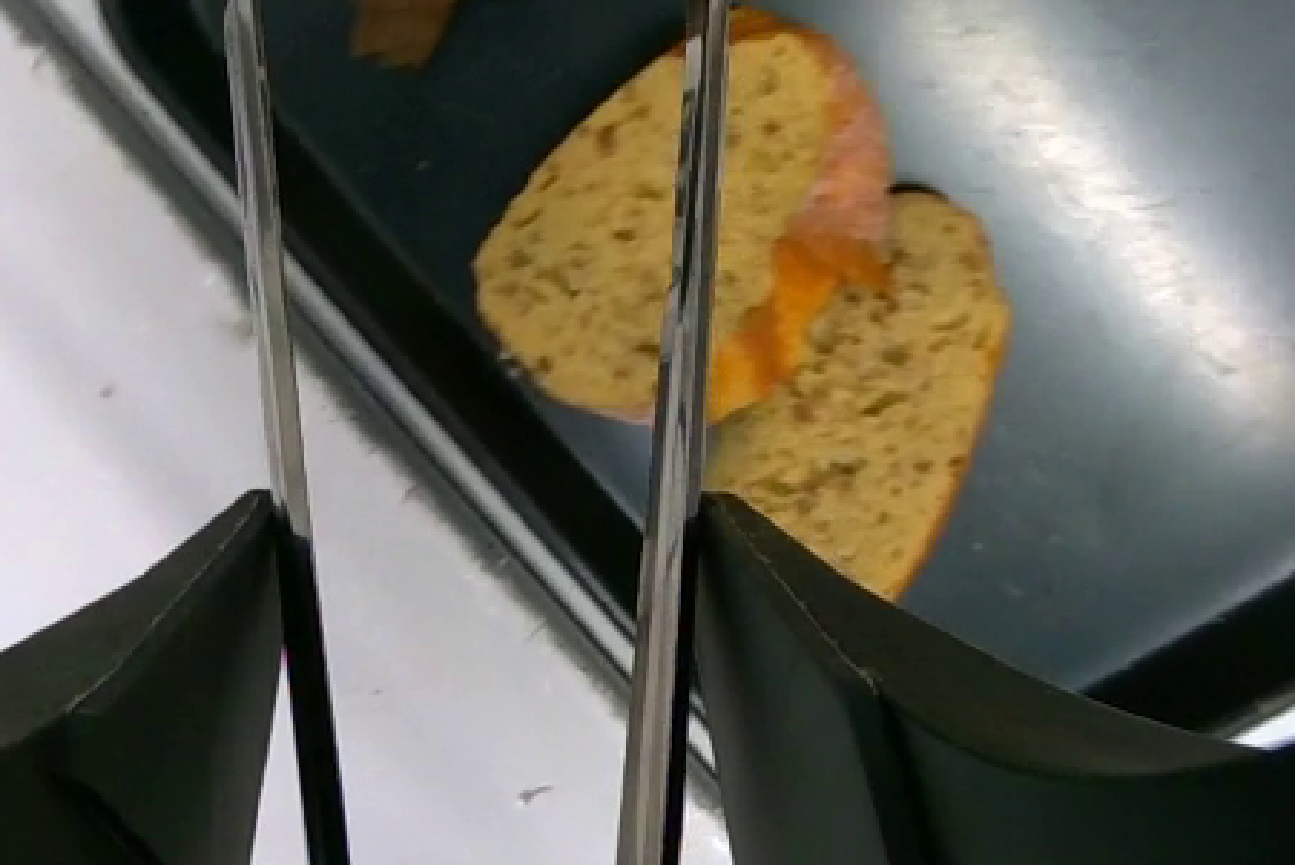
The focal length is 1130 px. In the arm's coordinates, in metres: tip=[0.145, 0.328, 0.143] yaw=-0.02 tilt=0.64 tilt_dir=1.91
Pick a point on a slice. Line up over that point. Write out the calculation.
Slice: at (854, 455)
Spot straight below the gripper: (633, 295)
Gap right in the image ≈ 0.054 m
Gap up in the image ≈ -0.036 m
Image right, in the arm's axes = (cos(yaw), sin(yaw)) = (cos(-0.02), sin(-0.02)) = (1.000, -0.020)
Image up, in the arm's axes = (-sin(yaw), cos(yaw)) = (0.020, 1.000)
Move = gap right * image right + gap up * image up = 0.054 * (1.000, -0.020) + (-0.036) * (0.020, 1.000) = (0.053, -0.037) m
Goal = tip + move = (0.145, 0.328) + (0.053, -0.037) = (0.198, 0.291) m
Distance to move = sqrt(0.053^2 + (-0.037)^2) = 0.065 m
Lined up before the move (within 0.02 m)? 0.065 >= 0.02, so no
